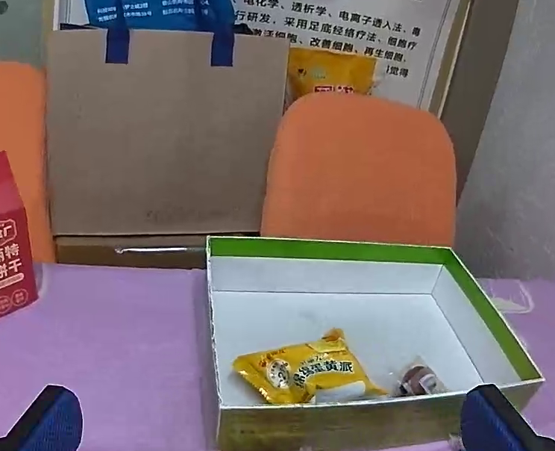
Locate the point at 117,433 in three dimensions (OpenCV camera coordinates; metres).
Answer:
(-0.123, 0.158, 0.312)

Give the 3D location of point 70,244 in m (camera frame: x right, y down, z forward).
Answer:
(-0.388, 0.032, 0.803)

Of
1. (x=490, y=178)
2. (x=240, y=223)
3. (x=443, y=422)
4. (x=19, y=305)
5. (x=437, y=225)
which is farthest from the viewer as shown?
(x=490, y=178)

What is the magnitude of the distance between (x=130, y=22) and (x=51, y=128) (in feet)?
0.83

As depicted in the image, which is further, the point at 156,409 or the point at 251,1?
the point at 251,1

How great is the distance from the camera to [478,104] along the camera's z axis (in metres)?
1.10

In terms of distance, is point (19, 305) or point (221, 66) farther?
point (221, 66)

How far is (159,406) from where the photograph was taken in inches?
13.49

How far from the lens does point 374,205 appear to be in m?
0.79

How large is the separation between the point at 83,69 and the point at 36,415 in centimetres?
72.7

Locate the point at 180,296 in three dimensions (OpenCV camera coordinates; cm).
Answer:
(-10.0, 7.3, 46.5)

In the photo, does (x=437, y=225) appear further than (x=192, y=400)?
Yes

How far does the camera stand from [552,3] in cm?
83.0

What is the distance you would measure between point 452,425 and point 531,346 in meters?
0.21

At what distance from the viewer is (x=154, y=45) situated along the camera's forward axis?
0.70 metres

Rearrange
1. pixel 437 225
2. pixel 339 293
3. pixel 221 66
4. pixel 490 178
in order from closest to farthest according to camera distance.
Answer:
pixel 339 293 → pixel 221 66 → pixel 437 225 → pixel 490 178

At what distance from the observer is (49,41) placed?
65.7cm

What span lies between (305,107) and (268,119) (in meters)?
0.10

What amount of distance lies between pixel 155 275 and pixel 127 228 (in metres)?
0.38

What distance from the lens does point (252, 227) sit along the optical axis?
0.90 meters

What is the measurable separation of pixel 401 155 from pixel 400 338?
411 mm

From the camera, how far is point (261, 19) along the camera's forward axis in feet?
3.10

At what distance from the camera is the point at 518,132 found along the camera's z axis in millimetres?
984
